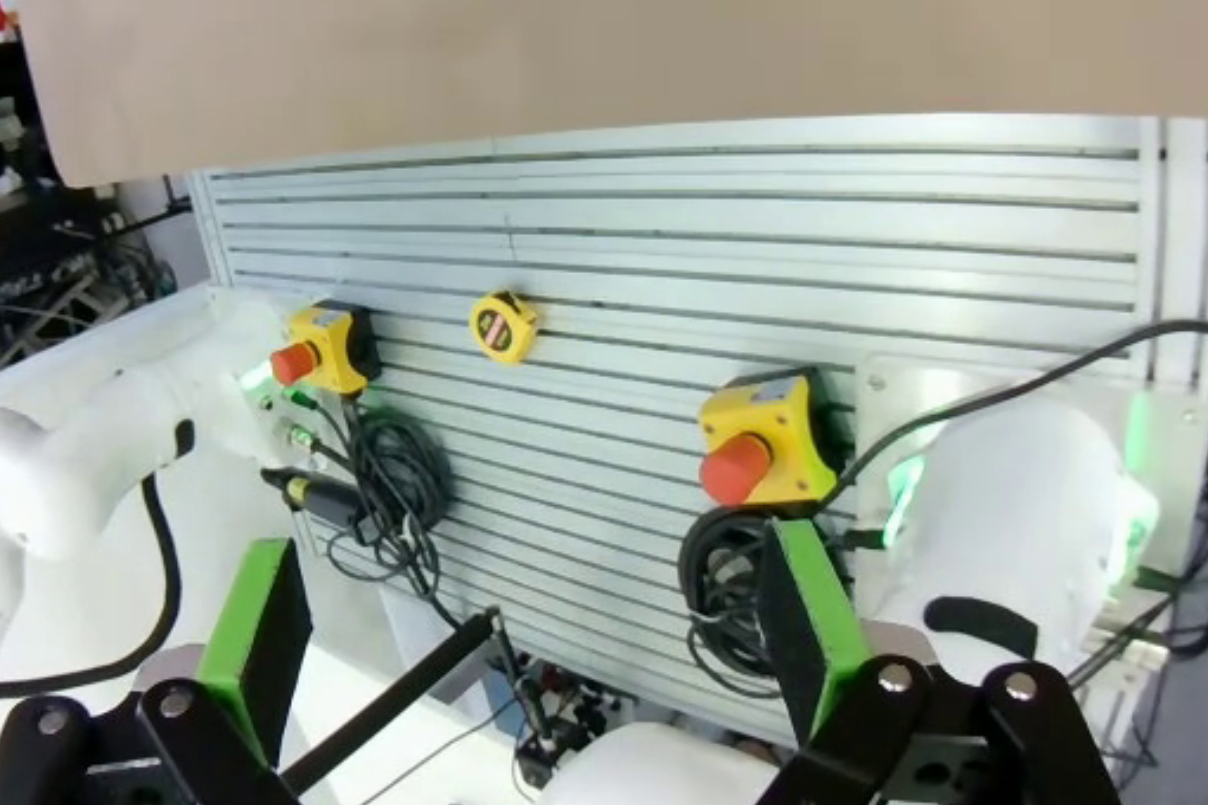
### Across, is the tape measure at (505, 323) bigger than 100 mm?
No

